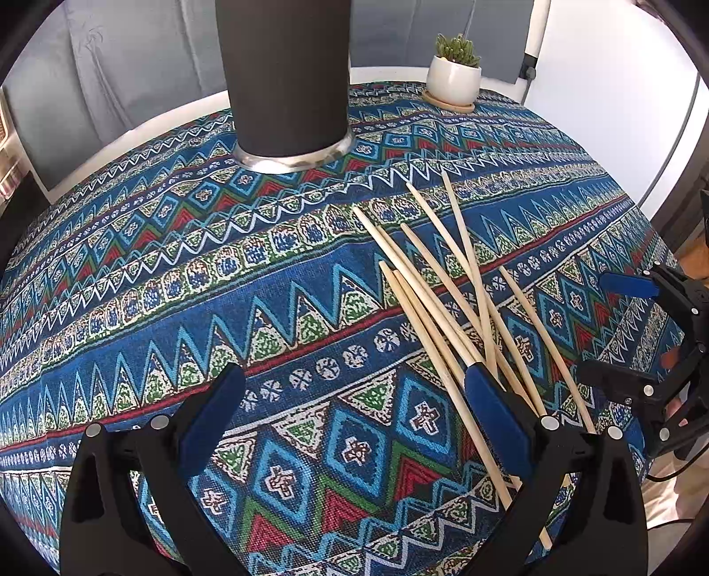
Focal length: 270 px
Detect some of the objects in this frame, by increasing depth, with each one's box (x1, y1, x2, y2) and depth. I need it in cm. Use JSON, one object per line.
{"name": "patterned blue tablecloth", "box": [0, 82, 681, 576], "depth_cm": 10.5}
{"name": "wooden chopstick", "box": [486, 294, 547, 416], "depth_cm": 11.3}
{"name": "wooden chopstick", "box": [401, 223, 536, 412], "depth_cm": 12.1}
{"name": "wooden chopstick", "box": [393, 270, 465, 386], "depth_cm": 12.8}
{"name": "wooden chopstick", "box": [441, 169, 497, 378], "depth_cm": 12.9}
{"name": "wooden chopstick", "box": [353, 206, 477, 366], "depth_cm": 13.7}
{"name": "wooden chopstick", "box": [499, 266, 596, 433], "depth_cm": 14.7}
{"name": "white plant pot", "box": [427, 56, 481, 106], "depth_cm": 28.0}

